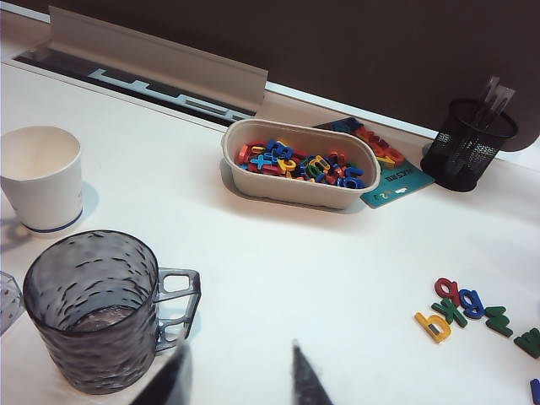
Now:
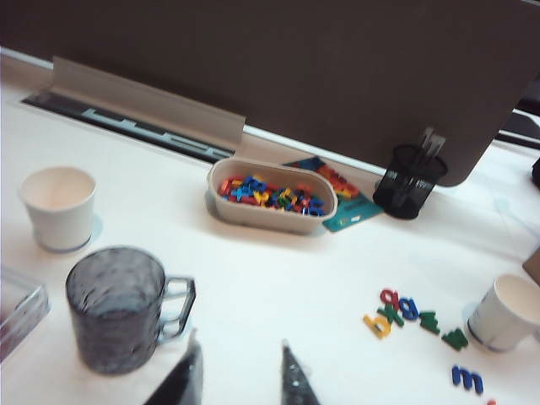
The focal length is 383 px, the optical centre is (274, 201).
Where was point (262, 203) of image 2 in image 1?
[288, 173]
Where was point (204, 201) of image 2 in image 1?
[219, 171]
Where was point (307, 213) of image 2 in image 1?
[343, 184]
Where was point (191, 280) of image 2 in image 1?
[195, 275]
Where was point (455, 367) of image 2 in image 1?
[534, 380]
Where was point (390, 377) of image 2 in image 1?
[451, 394]
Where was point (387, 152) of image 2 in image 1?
[441, 109]
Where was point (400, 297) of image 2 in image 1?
[460, 288]
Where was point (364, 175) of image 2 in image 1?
[410, 138]
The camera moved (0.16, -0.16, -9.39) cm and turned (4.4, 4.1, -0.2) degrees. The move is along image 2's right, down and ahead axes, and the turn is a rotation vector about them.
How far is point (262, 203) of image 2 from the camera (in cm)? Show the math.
In image 1: (288, 173)
Lens distortion: small
With the camera's turn undone = (288, 173) rotated by (-4.4, -4.1, 0.2) degrees = (261, 202)
Disparity in x = 261 − 262 = -1 px, too small to triangulate
Depth ≈ 55.9 cm
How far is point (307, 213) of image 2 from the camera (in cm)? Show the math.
In image 1: (343, 184)
Lens distortion: small
With the camera's turn undone = (343, 184) rotated by (-4.4, -4.1, 0.2) degrees = (315, 214)
Disparity in x = 315 − 307 = 8 px, too small to triangulate
Depth ≈ 54.8 cm
